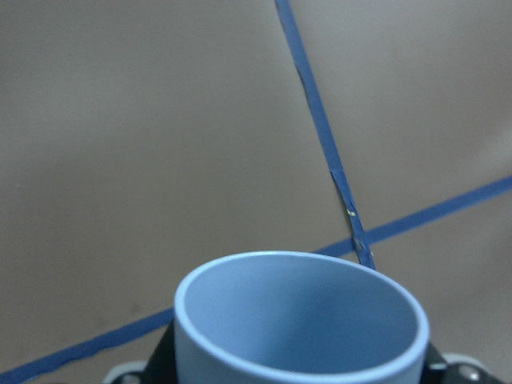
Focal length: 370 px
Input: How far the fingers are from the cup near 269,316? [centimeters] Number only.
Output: 1.8
